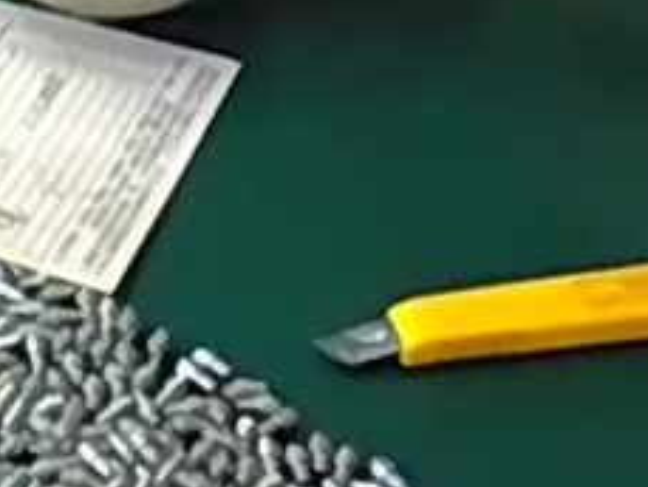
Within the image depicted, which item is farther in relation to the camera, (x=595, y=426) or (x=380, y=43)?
(x=380, y=43)

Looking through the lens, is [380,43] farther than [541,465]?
Yes

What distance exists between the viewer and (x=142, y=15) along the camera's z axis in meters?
0.494

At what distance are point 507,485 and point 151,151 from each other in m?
0.131

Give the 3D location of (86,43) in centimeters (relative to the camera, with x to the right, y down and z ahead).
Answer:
(-7.0, -5.9, 49.6)

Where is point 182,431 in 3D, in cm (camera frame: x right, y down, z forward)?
(-3.2, 4.3, 38.7)

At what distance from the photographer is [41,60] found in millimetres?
486

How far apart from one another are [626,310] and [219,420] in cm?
10.4

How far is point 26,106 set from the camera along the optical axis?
469 mm

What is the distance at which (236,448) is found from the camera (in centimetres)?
38.4

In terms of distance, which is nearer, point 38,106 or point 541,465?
point 541,465

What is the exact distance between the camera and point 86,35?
1.637 feet

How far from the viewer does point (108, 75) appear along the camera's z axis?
0.484 m

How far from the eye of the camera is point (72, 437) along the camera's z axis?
0.380m

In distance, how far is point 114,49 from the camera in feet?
1.625

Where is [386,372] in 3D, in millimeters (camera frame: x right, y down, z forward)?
(14, 30, 410)

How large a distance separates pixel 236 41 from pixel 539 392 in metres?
0.151

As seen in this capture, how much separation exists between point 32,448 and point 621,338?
5.74 inches

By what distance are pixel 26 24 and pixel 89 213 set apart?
88 millimetres

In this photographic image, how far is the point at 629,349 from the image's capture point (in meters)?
0.430

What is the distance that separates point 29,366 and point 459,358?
10.2 centimetres
